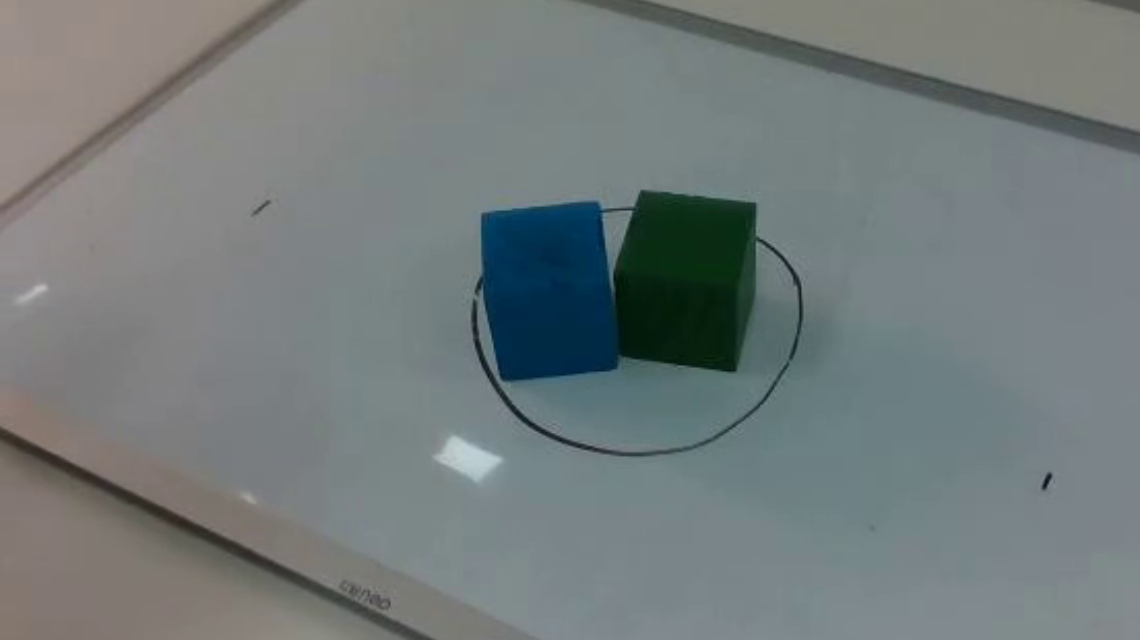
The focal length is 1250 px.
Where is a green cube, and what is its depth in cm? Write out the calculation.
Position in the image: (686, 265)
Endpoints: (674, 361), (695, 198)
Size in pixels = √((695 − 674)² + (361 − 198)²) = 164 px
Actual size ≈ 6.6 cm
Depth = focal length × actual size ÷ size in pixels = 1250 × 6.6 ÷ 164 = 50.3 cm
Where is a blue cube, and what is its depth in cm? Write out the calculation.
Position in the image: (544, 252)
Endpoints: (538, 206), (557, 374)
Size in pixels = √((557 − 538)² + (374 − 206)²) = 169 px
Actual size ≈ 6.8 cm
Depth = focal length × actual size ÷ size in pixels = 1250 × 6.8 ÷ 169 = 50.3 cm
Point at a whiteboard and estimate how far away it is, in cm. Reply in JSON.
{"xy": [961, 583], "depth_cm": 44.5}
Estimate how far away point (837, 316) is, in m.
0.534
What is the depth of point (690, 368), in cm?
51.6
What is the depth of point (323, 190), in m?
0.604
